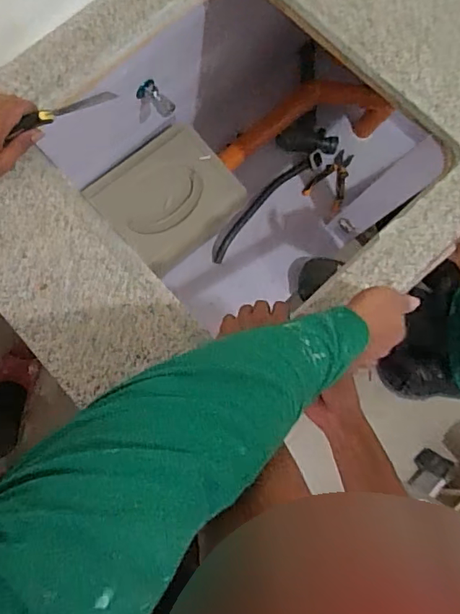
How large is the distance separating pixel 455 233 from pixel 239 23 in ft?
2.167

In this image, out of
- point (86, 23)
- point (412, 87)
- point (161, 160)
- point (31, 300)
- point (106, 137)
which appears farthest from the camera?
point (161, 160)

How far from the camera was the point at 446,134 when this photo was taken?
714mm

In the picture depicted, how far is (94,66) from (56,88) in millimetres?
63

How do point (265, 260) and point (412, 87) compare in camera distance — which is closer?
point (412, 87)

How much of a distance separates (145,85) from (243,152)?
36.7 cm

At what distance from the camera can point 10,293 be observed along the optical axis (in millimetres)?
570

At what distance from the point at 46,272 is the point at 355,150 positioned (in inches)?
44.08

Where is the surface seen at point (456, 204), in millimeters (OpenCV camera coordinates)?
(285, -141, 702)

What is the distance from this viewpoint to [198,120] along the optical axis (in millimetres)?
1176

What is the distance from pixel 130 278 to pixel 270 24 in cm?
74.0

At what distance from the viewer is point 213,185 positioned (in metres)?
1.131

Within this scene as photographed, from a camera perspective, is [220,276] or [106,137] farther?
[220,276]

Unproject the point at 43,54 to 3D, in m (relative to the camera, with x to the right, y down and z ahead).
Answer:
(-0.269, -0.364, 0.632)

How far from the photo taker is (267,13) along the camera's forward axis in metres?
1.008

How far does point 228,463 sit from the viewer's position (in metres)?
0.322

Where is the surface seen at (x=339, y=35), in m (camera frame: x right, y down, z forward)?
(0.147, -0.391, 0.705)

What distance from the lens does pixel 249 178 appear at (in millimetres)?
1406

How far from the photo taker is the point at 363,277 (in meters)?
0.663

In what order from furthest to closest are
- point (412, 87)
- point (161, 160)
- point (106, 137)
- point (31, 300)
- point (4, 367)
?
point (4, 367)
point (161, 160)
point (106, 137)
point (412, 87)
point (31, 300)

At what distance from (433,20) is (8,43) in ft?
1.986

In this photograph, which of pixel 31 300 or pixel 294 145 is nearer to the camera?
pixel 31 300

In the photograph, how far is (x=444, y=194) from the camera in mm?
702
